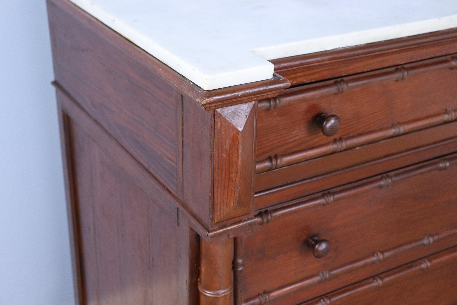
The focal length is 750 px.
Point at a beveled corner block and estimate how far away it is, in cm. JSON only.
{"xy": [234, 161], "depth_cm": 98.7}
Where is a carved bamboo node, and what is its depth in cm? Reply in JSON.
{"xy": [214, 292], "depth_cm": 109.5}
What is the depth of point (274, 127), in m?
1.083
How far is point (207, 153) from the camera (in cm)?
97.6
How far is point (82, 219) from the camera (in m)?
1.541
